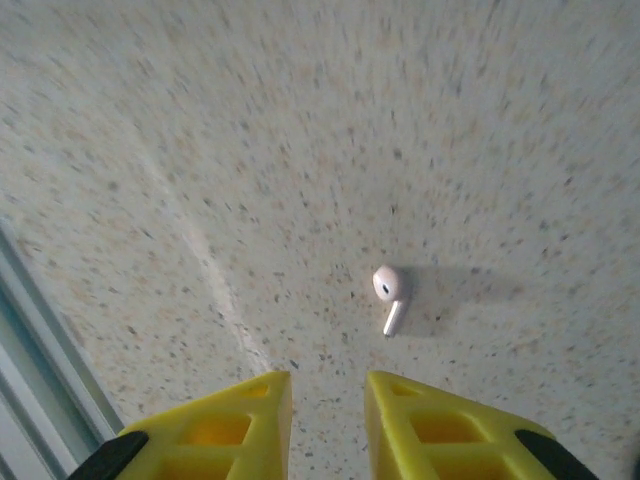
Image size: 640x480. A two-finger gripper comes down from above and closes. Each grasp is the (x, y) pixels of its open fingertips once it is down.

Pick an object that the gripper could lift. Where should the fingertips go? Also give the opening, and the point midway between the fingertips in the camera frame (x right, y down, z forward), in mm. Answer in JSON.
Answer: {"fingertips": [[339, 337], [436, 231]], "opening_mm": 66, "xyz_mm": [29, 19, 178]}

